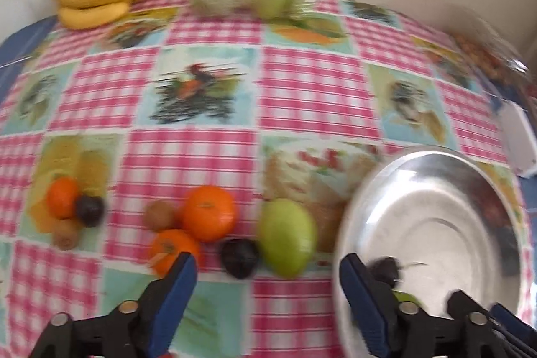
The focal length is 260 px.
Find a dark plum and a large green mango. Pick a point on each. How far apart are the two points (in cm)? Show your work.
Dark plum: pixel (239, 257), depth ≈ 16.4 cm
Large green mango: pixel (289, 237), depth ≈ 16.0 cm
Gap in the image plane ≈ 3.5 cm
Depth gap = 16.4 − 16.0 = 0.4 cm
Straight-line distance = √(gap in the image plane² + depth gap²) = √(3.5² + 0.4²) = 3.5 cm
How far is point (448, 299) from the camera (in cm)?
13.6
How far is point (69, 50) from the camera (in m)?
0.263
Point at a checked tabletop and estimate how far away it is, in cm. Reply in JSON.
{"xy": [303, 94], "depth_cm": 24.8}
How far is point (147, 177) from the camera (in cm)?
20.1
